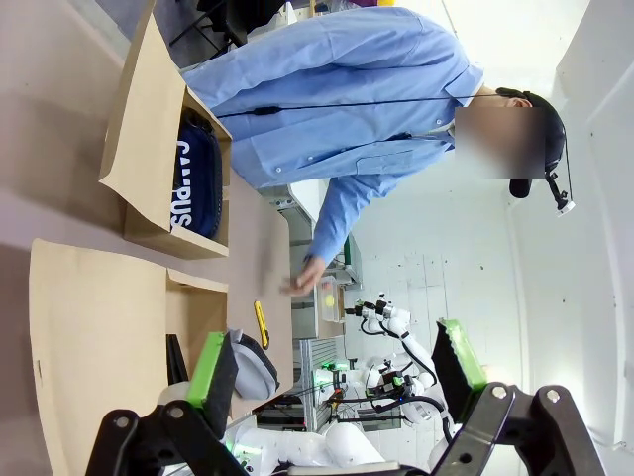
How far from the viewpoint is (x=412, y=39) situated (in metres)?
0.629

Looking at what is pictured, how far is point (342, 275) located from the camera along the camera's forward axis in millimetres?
2444

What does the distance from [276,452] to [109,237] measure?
2.717 feet

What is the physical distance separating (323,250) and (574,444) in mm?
940

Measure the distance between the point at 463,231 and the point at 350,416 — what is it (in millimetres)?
2173

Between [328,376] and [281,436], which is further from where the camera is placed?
[328,376]

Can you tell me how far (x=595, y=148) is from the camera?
1896mm

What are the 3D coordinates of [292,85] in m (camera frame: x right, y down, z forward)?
(-0.052, -0.335, 0.714)

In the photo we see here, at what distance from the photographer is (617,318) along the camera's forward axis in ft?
5.676

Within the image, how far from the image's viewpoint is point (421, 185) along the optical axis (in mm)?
3671

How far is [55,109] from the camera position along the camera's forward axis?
33.9cm

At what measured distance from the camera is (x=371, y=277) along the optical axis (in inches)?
140.13

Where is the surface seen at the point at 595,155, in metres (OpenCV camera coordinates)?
(1.948, -0.615, 1.916)

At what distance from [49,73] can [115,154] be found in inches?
8.45

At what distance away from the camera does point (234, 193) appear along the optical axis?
0.861 metres

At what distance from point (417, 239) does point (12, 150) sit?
3574 mm

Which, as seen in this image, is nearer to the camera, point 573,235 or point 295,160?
point 295,160

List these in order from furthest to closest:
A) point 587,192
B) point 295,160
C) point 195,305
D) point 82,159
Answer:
point 587,192 > point 295,160 > point 195,305 > point 82,159

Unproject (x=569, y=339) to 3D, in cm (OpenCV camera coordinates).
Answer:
(205.7, 78.5, 234.9)

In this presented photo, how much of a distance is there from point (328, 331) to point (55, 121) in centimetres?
213.6

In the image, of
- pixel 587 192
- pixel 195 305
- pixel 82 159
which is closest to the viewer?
pixel 82 159

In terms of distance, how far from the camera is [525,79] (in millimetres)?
2423

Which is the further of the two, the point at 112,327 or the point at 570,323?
the point at 570,323
